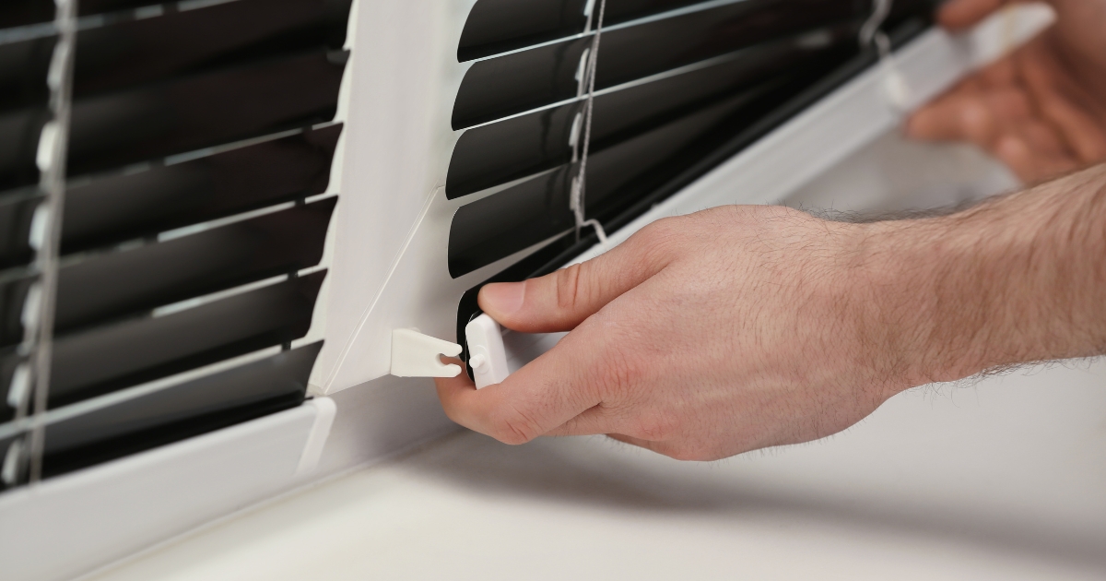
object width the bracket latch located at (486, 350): 1.1 centimeters
